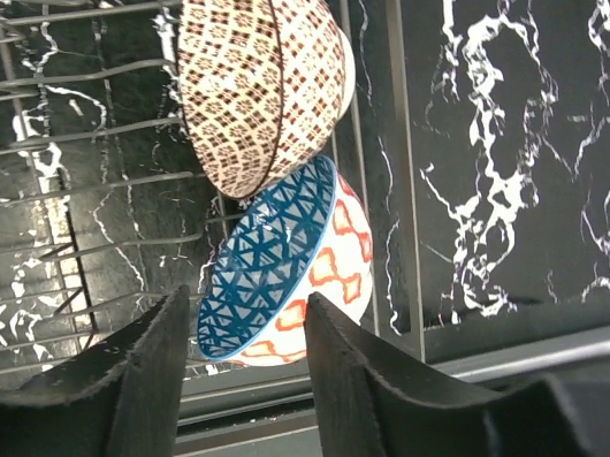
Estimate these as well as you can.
**With a tolerance of 4 cm, is the gripper pointed at the beige-brown patterned bowl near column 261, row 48?**
yep

**Project the fingertip-to-beige-brown patterned bowl vector onto the approach axis: how long is it, in centimeters?**
12

